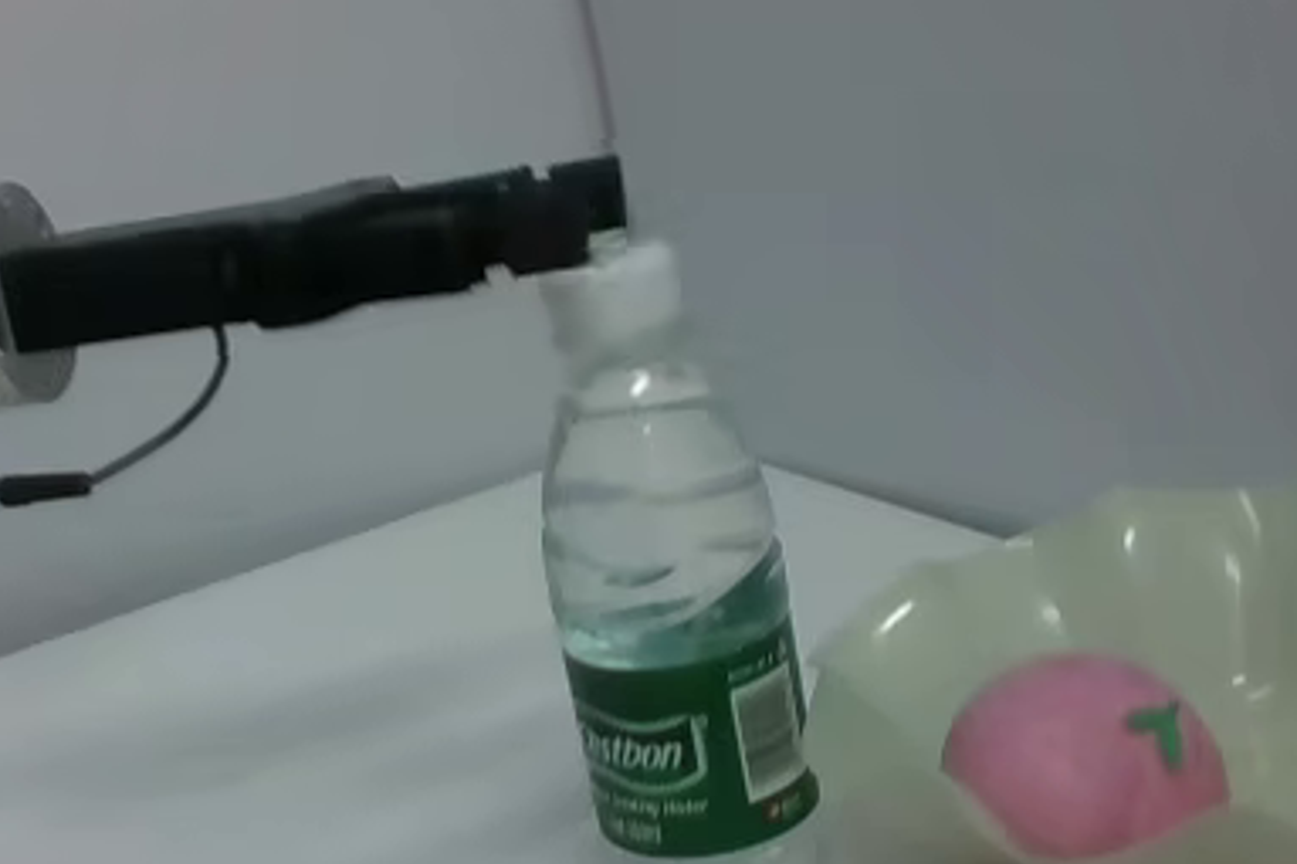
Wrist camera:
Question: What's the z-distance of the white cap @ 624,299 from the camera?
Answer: 19.2 in

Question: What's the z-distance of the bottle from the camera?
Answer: 19.6 in

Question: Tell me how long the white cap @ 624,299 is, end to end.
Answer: 1.3 in

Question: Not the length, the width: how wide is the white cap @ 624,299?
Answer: 0.9 in

